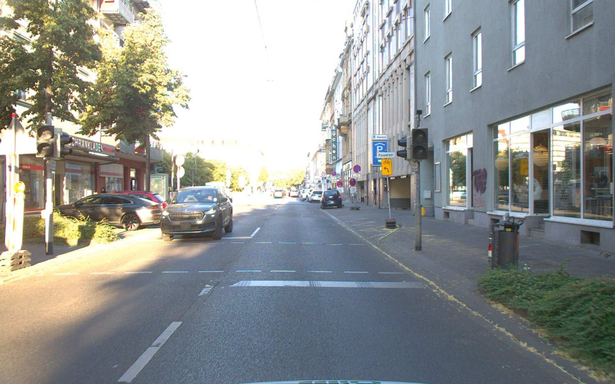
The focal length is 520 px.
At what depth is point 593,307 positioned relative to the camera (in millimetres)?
4961

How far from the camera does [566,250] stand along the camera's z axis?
1101cm

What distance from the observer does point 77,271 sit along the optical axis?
10.2m

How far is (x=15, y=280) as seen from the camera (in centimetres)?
923

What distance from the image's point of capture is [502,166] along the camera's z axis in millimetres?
18390

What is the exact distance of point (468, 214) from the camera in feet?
63.8

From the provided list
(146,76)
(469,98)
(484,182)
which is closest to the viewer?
(484,182)

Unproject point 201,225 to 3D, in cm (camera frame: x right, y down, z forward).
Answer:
(-349, 109, 1622)

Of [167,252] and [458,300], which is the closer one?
[458,300]

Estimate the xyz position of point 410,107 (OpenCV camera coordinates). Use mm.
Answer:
(5653, -4467, 29855)

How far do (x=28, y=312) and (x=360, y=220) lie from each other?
787 inches

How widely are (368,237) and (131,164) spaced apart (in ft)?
90.0

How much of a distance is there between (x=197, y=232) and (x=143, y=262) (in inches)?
196

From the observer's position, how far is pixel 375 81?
4216cm

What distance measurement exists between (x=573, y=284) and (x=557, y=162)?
8.31 meters

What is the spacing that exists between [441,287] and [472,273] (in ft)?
3.97

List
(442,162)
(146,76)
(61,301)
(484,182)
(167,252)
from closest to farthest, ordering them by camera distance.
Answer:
(61,301) → (167,252) → (484,182) → (442,162) → (146,76)

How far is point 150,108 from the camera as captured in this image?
92.7 ft

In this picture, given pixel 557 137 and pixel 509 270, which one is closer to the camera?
pixel 509 270

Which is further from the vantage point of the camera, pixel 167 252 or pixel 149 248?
pixel 149 248

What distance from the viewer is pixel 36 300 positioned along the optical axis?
292 inches

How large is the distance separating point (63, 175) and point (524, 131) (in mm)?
24335

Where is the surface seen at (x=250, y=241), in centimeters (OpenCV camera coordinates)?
(-185, 149, 1546)
